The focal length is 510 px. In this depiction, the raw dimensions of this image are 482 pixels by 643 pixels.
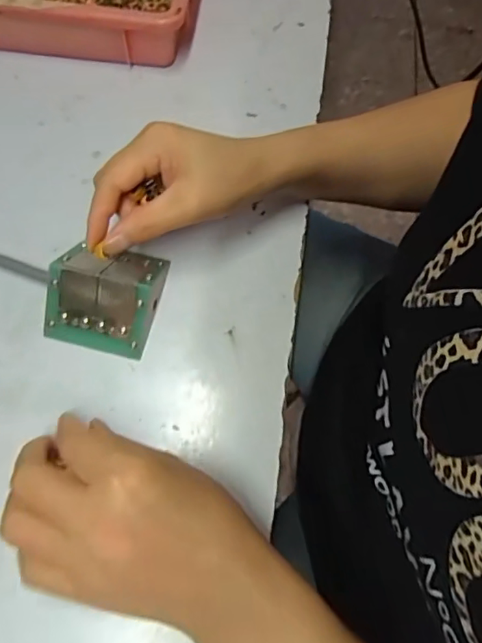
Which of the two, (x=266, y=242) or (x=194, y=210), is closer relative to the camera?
(x=194, y=210)

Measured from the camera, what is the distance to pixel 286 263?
1.217 feet

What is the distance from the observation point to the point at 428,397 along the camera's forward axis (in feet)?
0.753

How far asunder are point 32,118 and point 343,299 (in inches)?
13.75

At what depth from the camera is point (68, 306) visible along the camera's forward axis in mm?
328

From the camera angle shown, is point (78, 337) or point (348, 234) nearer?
point (78, 337)

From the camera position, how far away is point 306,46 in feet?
1.472

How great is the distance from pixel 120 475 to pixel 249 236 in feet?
0.630

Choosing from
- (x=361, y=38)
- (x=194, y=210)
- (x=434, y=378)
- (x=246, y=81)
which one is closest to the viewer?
(x=434, y=378)

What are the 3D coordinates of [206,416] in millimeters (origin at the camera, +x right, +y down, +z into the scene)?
(-23, 56, 336)

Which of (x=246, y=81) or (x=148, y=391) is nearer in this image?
(x=148, y=391)

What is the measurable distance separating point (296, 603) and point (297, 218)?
0.788 feet

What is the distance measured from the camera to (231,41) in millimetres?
439

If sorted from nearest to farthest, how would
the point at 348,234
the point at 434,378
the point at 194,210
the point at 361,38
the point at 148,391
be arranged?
the point at 434,378
the point at 194,210
the point at 148,391
the point at 348,234
the point at 361,38

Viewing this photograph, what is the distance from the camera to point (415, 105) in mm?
364

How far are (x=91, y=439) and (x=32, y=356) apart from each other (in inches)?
3.85

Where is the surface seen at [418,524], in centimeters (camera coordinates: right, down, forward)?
(7.7, 8.5, 25.2)

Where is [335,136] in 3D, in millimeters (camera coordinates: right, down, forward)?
(65, -129, 337)

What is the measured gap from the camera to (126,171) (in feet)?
0.935

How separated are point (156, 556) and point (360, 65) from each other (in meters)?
1.486

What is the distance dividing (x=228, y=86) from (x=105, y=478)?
0.332 m

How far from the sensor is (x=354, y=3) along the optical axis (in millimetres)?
1433

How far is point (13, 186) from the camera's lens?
1.274 feet
